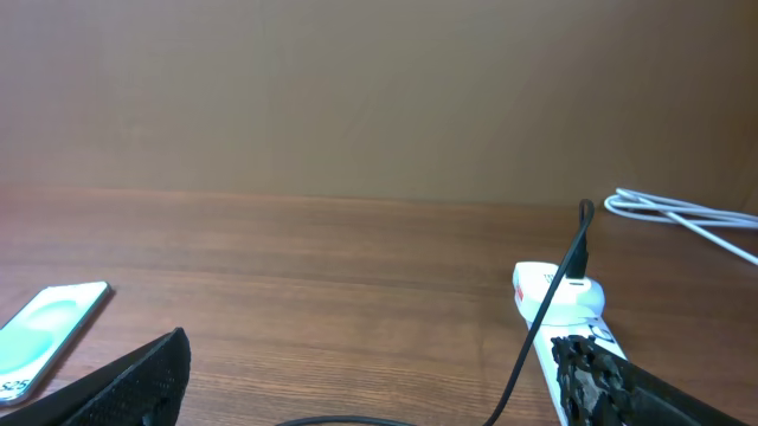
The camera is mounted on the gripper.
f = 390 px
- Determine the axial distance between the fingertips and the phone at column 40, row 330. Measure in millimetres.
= 199
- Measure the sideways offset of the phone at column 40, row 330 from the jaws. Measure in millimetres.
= left 309
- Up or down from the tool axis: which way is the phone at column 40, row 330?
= down
